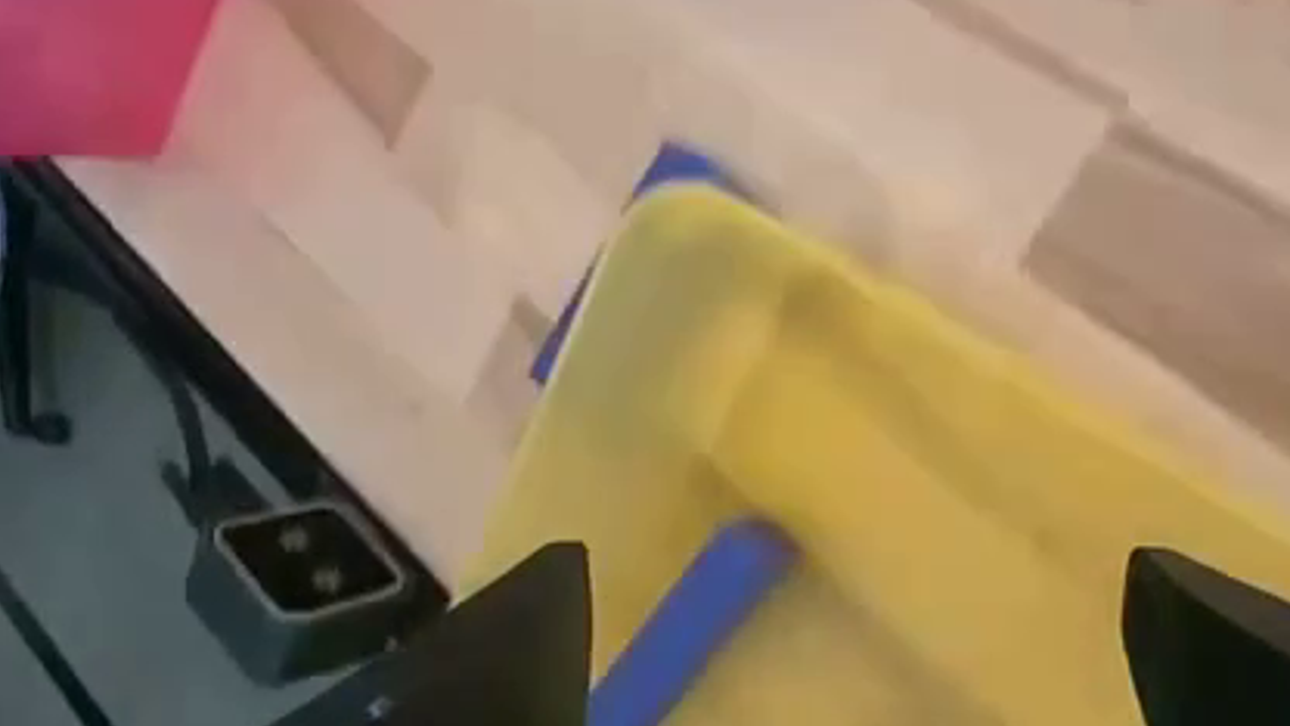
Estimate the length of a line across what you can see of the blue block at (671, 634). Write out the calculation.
Physical size ≈ 1.9 cm
Edges: (649, 615), (705, 663)
Apparent size = sqrt((705 - 649)^2 + (663 - 615)^2) = 74 px
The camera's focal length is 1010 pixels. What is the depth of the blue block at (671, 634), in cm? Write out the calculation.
Distance = focal length * physical size / apparent size = 1010 * 1.9 / 74 = 25.9 cm
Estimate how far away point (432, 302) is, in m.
0.317
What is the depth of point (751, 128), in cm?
26.3
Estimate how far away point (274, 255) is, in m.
0.350
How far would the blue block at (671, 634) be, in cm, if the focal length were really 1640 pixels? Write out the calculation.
Distance = focal length * physical size / apparent size = 1640 * 1.9 / 74 = 42.1 cm
